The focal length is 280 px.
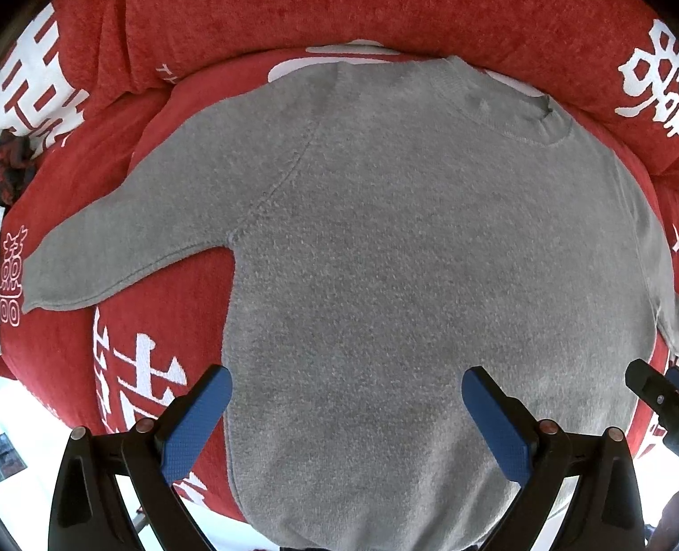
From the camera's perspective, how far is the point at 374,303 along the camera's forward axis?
17.4 centimetres

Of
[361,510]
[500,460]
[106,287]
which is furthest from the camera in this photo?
[106,287]

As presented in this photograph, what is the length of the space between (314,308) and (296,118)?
0.508 feet

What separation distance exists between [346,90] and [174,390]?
293mm

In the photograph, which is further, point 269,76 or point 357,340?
point 269,76

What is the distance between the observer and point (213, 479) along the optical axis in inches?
7.16

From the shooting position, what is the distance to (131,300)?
20.3 cm

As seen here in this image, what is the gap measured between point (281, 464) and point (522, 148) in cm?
33.0

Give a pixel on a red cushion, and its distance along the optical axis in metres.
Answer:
(155, 322), 0.194 metres

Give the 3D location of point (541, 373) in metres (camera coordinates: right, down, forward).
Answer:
(0.152, 0.072, 0.158)

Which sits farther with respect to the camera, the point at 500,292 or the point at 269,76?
the point at 269,76

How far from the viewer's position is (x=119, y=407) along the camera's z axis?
0.195 m

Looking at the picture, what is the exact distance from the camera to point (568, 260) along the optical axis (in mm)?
172

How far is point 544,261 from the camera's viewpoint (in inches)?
6.79

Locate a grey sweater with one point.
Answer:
[410, 273]

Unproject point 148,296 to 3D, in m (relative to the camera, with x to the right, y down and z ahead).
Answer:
(-0.166, 0.017, 0.200)

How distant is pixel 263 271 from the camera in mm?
180

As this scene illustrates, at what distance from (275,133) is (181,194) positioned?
0.094 m

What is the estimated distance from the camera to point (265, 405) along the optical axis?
6.62 inches
